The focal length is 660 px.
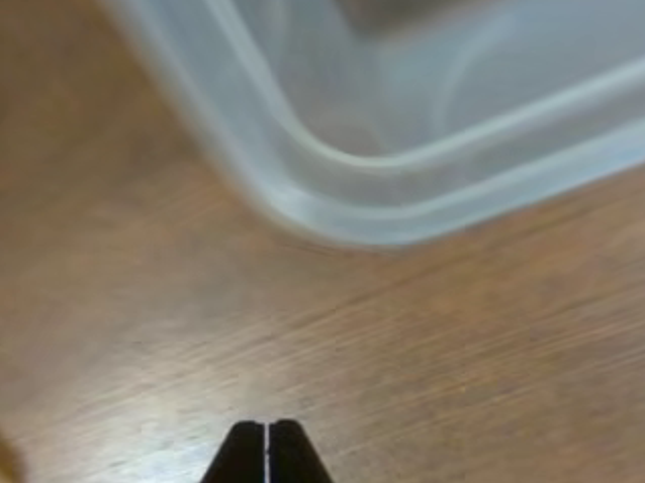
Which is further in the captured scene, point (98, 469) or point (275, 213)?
point (98, 469)

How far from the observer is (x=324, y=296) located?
19.4cm

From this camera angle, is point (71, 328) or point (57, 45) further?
point (71, 328)

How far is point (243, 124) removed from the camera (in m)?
0.177

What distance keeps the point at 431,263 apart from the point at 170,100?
0.085 m

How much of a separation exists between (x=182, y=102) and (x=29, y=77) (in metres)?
0.045

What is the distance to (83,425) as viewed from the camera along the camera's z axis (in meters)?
0.224

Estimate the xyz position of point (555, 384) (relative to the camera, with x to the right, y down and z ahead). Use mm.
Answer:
(67, 42, 198)

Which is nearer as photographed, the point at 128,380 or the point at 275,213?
the point at 275,213

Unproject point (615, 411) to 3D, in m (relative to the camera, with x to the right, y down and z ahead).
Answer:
(0.085, 0.049, 0.199)

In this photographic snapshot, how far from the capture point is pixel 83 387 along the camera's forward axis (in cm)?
21.7

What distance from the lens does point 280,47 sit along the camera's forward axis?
168 mm

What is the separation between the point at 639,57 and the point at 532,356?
0.281 ft

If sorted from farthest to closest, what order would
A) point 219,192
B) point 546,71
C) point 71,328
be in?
1. point 71,328
2. point 219,192
3. point 546,71

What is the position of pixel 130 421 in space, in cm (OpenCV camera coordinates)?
(-6.6, 6.1, 22.1)

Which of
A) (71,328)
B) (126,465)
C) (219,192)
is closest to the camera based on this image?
(219,192)

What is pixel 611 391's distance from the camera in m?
0.196

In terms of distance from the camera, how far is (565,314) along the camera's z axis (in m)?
0.189

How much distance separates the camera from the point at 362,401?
20.7 cm

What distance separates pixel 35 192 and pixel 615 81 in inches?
6.36

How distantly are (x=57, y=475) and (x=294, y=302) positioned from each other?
0.117 metres

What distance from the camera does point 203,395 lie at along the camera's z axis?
0.213 meters

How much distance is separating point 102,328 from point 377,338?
0.087m
